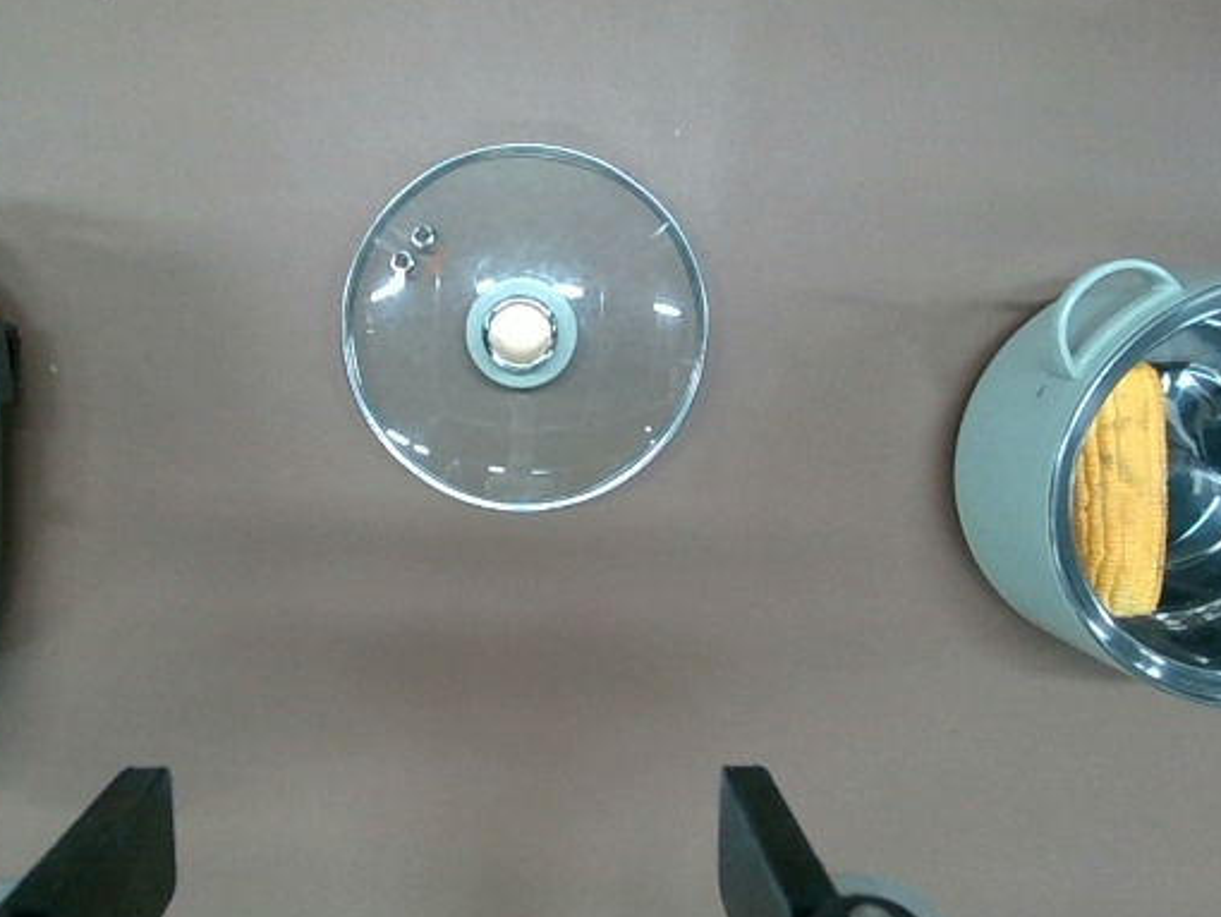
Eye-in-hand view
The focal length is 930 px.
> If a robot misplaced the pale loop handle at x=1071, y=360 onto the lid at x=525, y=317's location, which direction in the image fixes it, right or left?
right
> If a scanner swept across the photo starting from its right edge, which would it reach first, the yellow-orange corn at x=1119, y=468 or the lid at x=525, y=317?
the yellow-orange corn
